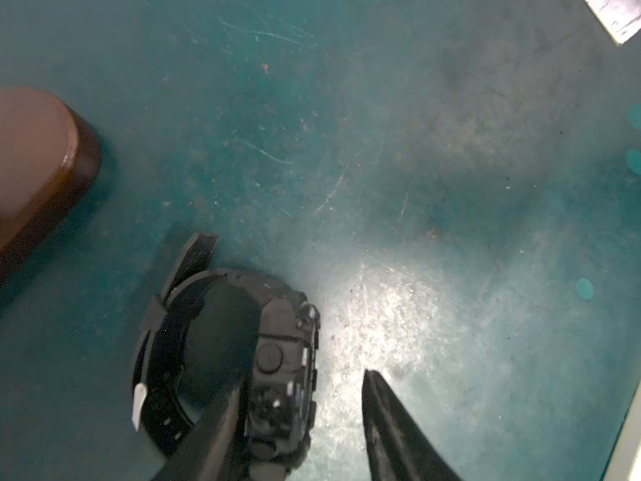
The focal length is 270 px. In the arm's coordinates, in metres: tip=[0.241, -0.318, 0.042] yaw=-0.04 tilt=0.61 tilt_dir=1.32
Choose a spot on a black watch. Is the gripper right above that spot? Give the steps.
Black watch: pixel (283, 355)
Spot straight below the gripper: (306, 386)
Offset right in the picture ~ -0.010 m
Offset up in the picture ~ 0.015 m
Picture right, in the arm's axes = (cos(yaw), sin(yaw)) = (cos(-0.04), sin(-0.04)) = (0.999, -0.040)
Picture up, in the arm's axes = (-sin(yaw), cos(yaw)) = (0.040, 0.999)
Move = offset right * picture right + offset up * picture up = -0.010 * (0.999, -0.040) + 0.015 * (0.040, 0.999) = (-0.009, 0.015) m
Target = tip + move = (0.241, -0.318) + (-0.009, 0.015) = (0.232, -0.303) m
Length of the move = sqrt((-0.009)**2 + 0.015**2) = 0.017 m
Lined up (within 0.02 m)? 0.017 < 0.02, so yes
